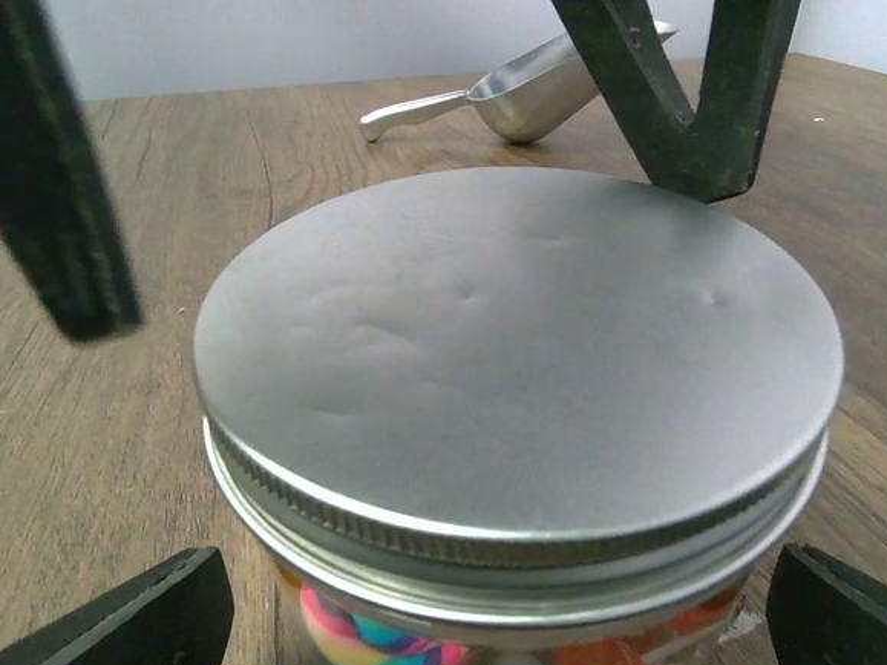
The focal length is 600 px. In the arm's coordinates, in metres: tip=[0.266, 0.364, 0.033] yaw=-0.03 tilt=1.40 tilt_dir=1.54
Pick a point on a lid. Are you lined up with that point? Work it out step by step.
Lid: at (540, 376)
Spot straight below the gripper: (497, 583)
Error right in the picture ~ 0.004 m
Error up in the picture ~ -0.004 m
Picture right, in the arm's axes = (cos(yaw), sin(yaw)) = (cos(-0.03), sin(-0.03)) = (1.000, -0.030)
Picture up, in the arm's axes = (-sin(yaw), cos(yaw)) = (0.030, 1.000)
Move = error right * picture right + error up * picture up = 0.004 * (1.000, -0.030) + (-0.004) * (0.030, 1.000) = (0.004, -0.004) m
Goal = tip + move = (0.266, 0.364) + (0.004, -0.004) = (0.270, 0.360) m
Distance to move = sqrt(0.004**2 + (-0.004)**2) = 0.006 m
Lined up (within 0.02 m)? 0.006 < 0.02, so yes
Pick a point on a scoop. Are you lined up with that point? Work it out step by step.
Scoop: at (529, 95)
Spot straight below the gripper: (497, 583)
Error right in the picture ~ 0.016 m
Error up in the picture ~ 0.287 m
Picture right, in the arm's axes = (cos(yaw), sin(yaw)) = (cos(-0.03), sin(-0.03)) = (1.000, -0.030)
Picture up, in the arm's axes = (-sin(yaw), cos(yaw)) = (0.030, 1.000)
Move = error right * picture right + error up * picture up = 0.016 * (1.000, -0.030) + 0.287 * (0.030, 1.000) = (0.025, 0.287) m
Goal = tip + move = (0.266, 0.364) + (0.025, 0.287) = (0.291, 0.651) m
Distance to move = sqrt(0.025**2 + 0.287**2) = 0.288 m
Lined up (within 0.02 m)? 0.288 >= 0.02, so no
